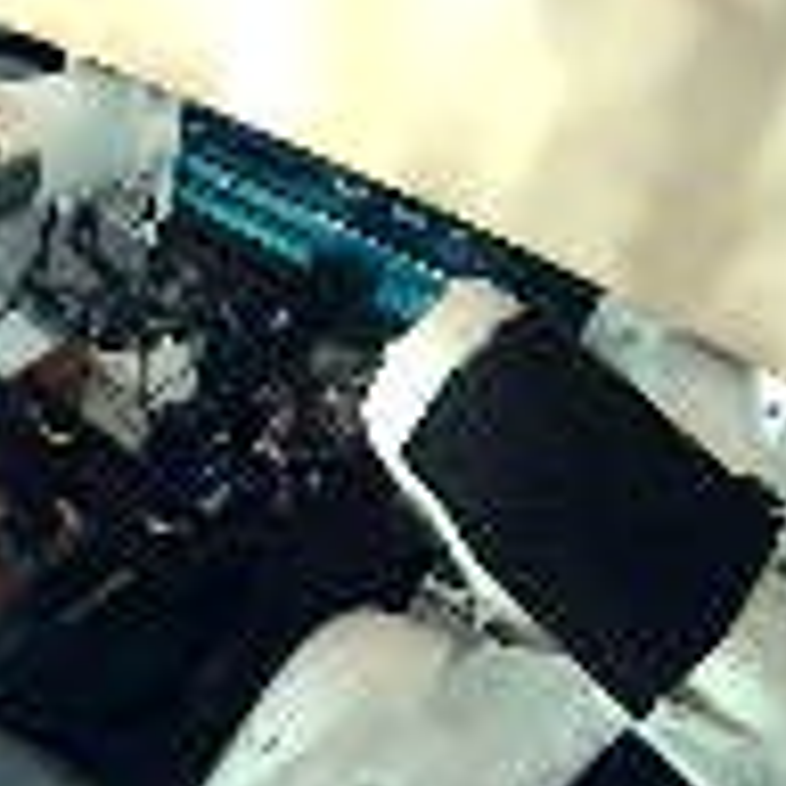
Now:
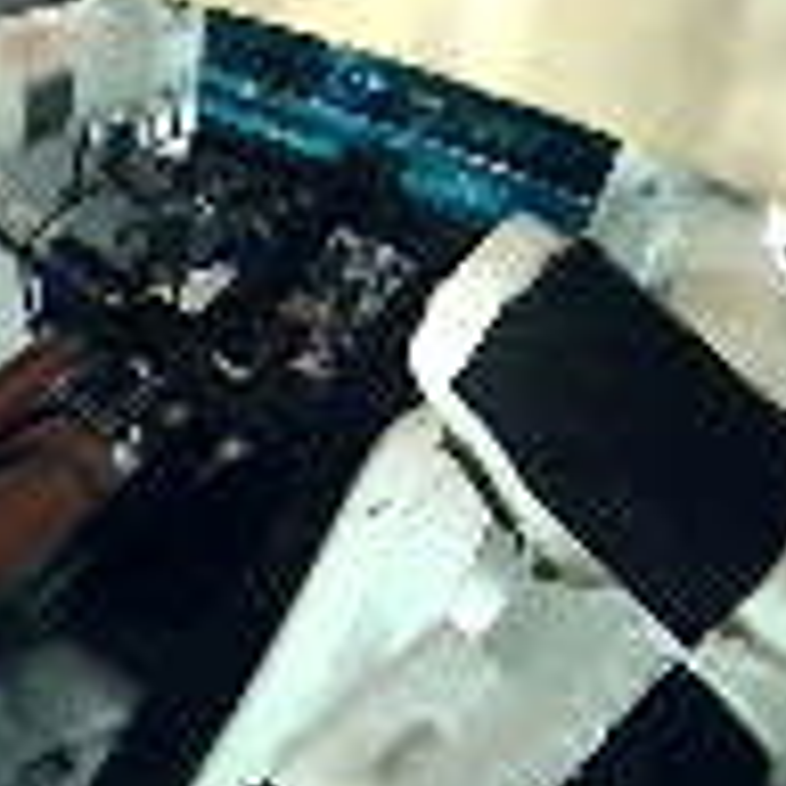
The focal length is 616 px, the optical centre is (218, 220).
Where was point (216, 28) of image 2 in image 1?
[194, 122]
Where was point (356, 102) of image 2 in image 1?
[334, 208]
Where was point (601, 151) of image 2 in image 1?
[585, 294]
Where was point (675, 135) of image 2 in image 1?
[663, 288]
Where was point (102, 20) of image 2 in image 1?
[76, 99]
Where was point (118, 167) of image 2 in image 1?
[84, 244]
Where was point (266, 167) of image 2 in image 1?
[239, 262]
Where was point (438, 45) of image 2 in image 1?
[421, 165]
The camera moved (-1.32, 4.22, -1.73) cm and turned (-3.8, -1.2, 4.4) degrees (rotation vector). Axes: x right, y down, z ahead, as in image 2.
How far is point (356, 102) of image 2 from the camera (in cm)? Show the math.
Same point in image 1: (334, 208)
Lens distortion: small
Without the rotation = (334, 208) rotated by (3.8, 1.2, -4.4) degrees = (345, 157)
Shift in y = 157 − 102 = 55 px
Pixels from centre = 157 − 220 = -63 px
Depth = (focal length × move down − pixels from centre × move ahead) ÷ shift = (616 × 4.22 − (-63) × (-1.73)) ÷ 55 = (2599.52 − 108.99) ÷ 55 = 2490.53 ÷ 55 = 45.3 cm
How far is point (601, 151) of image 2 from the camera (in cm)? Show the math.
Same point in image 1: (585, 294)
Lens distortion: too large to triangulate
Estimated depth ≈ 35.5 cm
